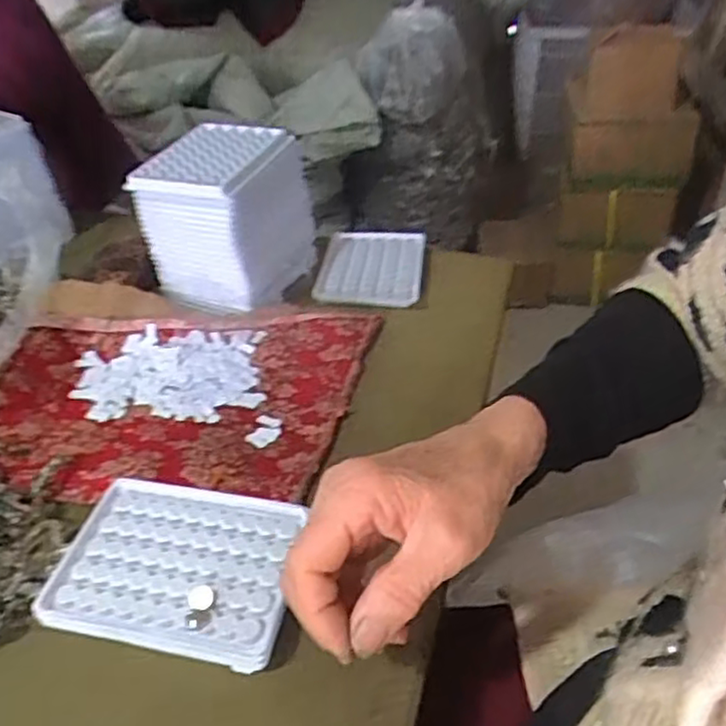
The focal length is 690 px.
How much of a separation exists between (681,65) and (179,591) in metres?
1.90

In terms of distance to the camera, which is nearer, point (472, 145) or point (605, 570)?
point (605, 570)

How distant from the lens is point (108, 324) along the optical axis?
0.57m

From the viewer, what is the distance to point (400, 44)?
67.04 inches

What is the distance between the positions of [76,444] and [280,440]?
0.471ft

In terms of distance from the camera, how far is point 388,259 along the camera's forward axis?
674 mm

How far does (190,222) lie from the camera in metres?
0.56

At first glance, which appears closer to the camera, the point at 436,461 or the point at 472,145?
the point at 436,461

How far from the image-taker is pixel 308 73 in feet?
6.06

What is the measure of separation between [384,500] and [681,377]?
22.2 centimetres

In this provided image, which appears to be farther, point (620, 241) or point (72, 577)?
point (620, 241)

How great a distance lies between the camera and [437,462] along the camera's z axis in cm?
29.9

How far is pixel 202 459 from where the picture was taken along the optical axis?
0.47 meters

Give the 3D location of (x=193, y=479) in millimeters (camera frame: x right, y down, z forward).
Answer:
(-112, 77, 452)

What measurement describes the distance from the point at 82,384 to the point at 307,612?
33.3 centimetres

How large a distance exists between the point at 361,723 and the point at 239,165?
0.42m

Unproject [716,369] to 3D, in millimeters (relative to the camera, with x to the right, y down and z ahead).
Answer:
(201, 4, 391)

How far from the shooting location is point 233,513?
0.41m

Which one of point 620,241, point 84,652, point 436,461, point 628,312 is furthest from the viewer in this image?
point 620,241

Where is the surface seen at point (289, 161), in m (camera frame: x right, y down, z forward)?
(-0.065, -0.177, 0.604)

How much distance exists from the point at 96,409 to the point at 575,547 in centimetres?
68.5

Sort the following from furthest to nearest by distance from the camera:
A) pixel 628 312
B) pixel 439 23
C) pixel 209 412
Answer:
pixel 439 23, pixel 209 412, pixel 628 312

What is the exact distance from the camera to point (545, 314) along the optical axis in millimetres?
1872
